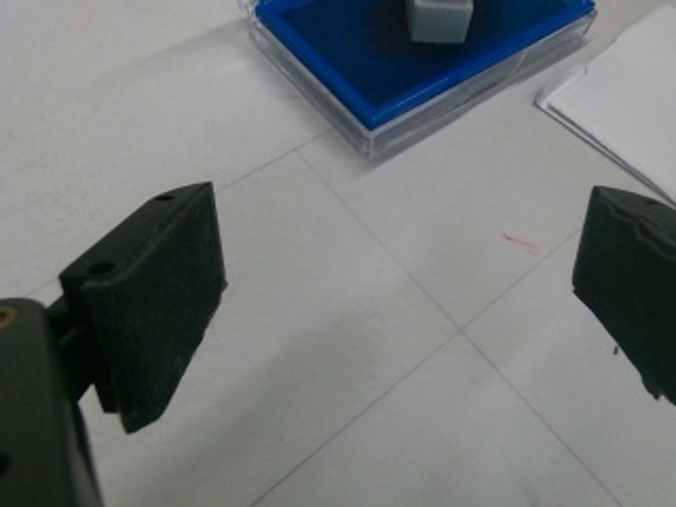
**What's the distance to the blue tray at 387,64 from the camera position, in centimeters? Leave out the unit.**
18.4

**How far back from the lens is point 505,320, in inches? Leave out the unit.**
5.8

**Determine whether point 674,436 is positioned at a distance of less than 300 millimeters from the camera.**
yes

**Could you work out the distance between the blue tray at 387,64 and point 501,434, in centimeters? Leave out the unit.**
14.2

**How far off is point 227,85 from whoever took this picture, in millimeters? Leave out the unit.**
197

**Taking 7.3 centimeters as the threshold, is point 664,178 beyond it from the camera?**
yes

